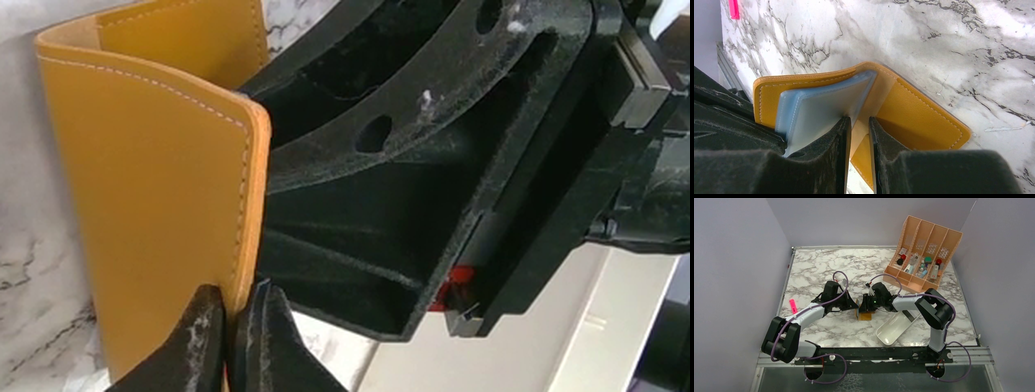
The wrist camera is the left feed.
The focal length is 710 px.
Find the depth of the card holder at (157,203). Reply in plain English.
=> The card holder at (157,203) appears at a camera distance of 0.147 m.
Find the depth of the spot at (393,222). Reply in plain English.
=> The spot at (393,222) appears at a camera distance of 0.172 m.
Find the depth of the spot at (4,4). Reply in plain English.
=> The spot at (4,4) appears at a camera distance of 0.162 m.
Find the depth of the spot at (424,253). Reply in plain English.
=> The spot at (424,253) appears at a camera distance of 0.168 m.
